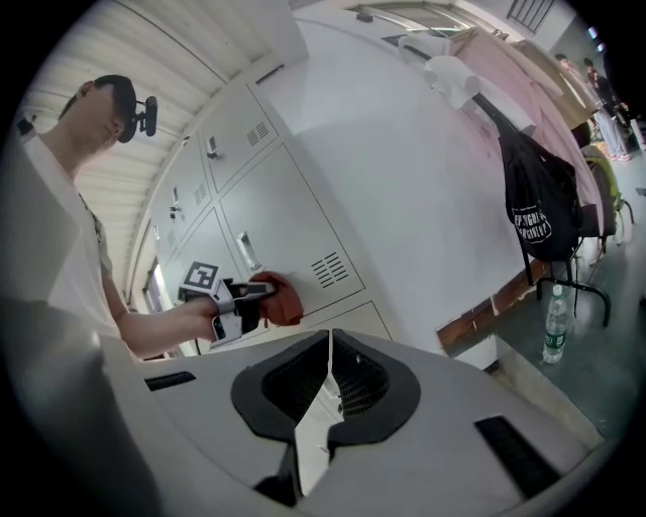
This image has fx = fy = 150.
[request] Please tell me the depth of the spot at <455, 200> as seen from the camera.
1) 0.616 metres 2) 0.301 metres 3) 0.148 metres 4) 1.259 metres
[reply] 1
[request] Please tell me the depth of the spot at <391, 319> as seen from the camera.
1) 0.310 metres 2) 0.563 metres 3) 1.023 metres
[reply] 1
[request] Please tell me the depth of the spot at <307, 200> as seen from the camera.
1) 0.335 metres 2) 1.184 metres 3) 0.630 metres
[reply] 1
